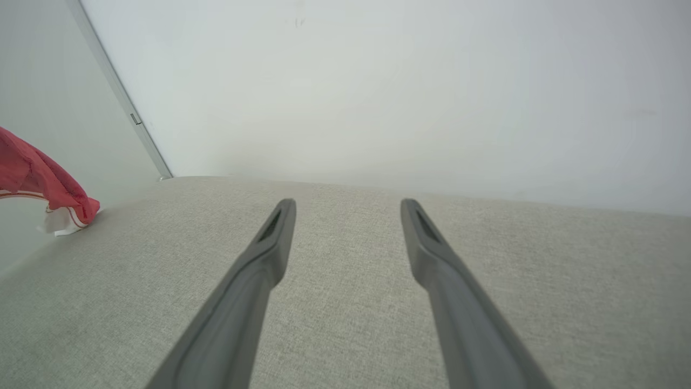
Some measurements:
<question>camera to the spot at pixel 573,190 distance pls
In centimetres, please. Just the number.</question>
<answer>45.5</answer>
<question>Estimate how far from the lens the spot at pixel 98,37 is. In centimetres, please. Just the number.</question>
<answer>73.0</answer>
<question>Next: depth of the spot at pixel 170,153 minus depth of the spot at pixel 361,122. In centimetres, please. Just the number.</question>
<answer>33.0</answer>
<question>Tell me the distance between the spot at pixel 345,208 and the spot at pixel 573,190. In centimetres, please. Just the number.</question>
<answer>41.5</answer>
<question>Okay, the spot at pixel 345,208 versus the spot at pixel 450,118: which one's closer to the camera?</question>
<answer>spot at pixel 345,208</answer>
<question>Quick one: depth of the spot at pixel 560,209, in centimetres? Just the number.</question>
<answer>31.1</answer>
